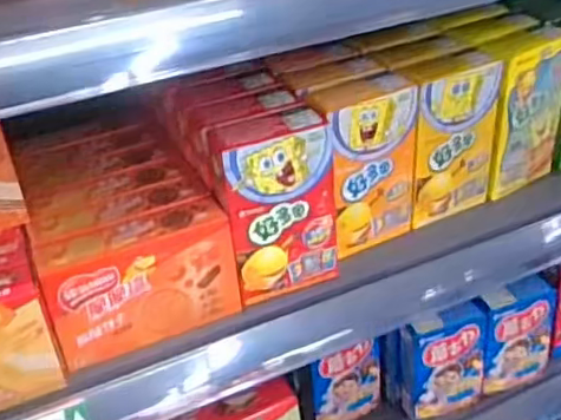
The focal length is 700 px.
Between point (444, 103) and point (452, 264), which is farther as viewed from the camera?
point (452, 264)

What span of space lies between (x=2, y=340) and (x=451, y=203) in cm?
41.9

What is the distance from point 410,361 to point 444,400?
0.082 metres

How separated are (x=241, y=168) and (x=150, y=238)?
0.284 feet

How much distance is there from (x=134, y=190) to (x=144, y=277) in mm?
89

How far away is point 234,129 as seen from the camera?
52.9 cm

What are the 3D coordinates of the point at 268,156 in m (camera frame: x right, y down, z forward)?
(-0.009, -0.040, 0.527)

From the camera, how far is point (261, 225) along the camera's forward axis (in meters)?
0.556

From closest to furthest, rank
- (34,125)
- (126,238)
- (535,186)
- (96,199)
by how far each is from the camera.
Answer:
(126,238) → (96,199) → (34,125) → (535,186)

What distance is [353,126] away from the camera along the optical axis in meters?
0.573

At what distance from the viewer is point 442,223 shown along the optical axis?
27.28 inches

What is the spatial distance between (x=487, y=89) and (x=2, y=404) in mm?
475

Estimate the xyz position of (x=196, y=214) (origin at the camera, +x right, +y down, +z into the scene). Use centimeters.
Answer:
(-6.6, 0.3, 54.6)

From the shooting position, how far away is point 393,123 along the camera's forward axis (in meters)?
0.592

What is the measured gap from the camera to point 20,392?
0.514m

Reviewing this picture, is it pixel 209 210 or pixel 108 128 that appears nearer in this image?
pixel 209 210

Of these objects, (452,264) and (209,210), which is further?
(452,264)

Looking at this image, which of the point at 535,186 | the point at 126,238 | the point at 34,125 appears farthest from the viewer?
the point at 535,186

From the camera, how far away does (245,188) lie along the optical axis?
1.749 feet

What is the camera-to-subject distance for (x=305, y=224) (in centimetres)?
57.2

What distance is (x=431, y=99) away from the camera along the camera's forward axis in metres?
0.600

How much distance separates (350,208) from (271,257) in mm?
88

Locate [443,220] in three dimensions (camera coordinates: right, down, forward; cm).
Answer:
(15.9, 1.0, 68.6)
